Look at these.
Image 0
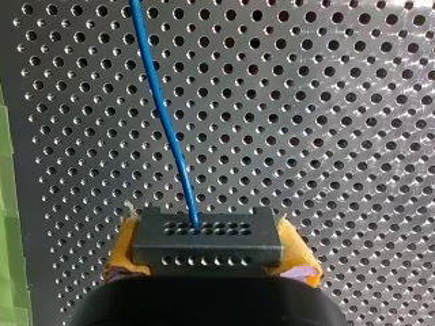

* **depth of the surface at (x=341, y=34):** 32 centimetres
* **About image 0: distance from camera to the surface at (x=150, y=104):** 35 centimetres
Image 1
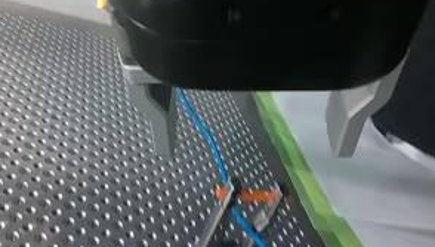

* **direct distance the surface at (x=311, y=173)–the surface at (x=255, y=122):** 12 centimetres
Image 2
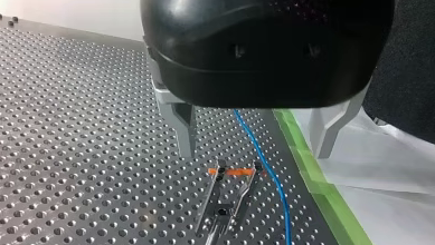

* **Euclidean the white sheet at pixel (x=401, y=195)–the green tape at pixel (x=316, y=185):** 15 centimetres
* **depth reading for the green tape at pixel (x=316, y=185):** 50 centimetres
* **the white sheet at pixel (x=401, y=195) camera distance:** 54 centimetres
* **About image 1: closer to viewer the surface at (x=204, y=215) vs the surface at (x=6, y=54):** the surface at (x=204, y=215)
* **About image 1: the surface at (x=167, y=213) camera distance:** 42 centimetres
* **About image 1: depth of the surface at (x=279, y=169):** 56 centimetres
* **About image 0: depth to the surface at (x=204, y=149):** 36 centimetres
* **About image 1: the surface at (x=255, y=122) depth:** 66 centimetres
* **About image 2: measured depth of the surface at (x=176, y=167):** 46 centimetres
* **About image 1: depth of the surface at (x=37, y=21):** 70 centimetres
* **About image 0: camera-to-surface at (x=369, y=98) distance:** 34 centimetres
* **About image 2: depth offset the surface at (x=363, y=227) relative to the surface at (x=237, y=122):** -16 centimetres
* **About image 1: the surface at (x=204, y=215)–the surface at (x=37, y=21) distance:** 45 centimetres
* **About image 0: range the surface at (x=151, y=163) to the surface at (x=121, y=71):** 9 centimetres
